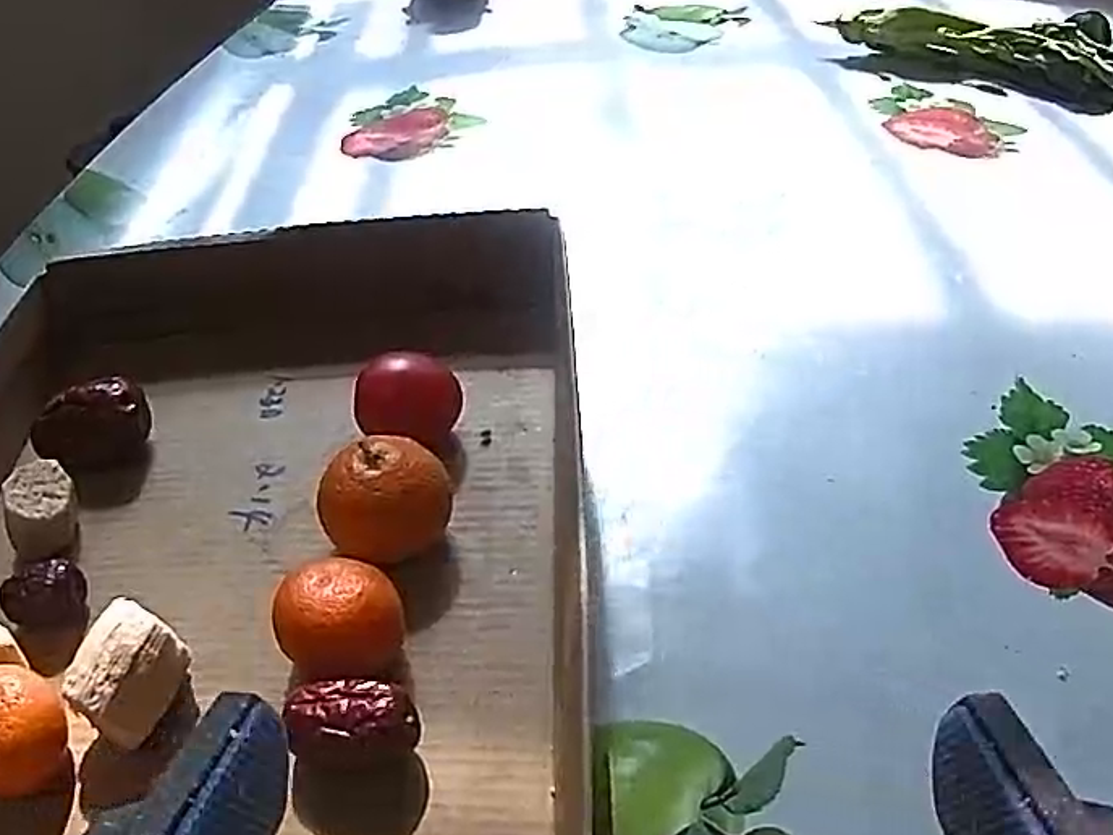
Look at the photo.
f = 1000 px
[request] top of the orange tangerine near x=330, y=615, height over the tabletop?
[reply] 3.1 centimeters
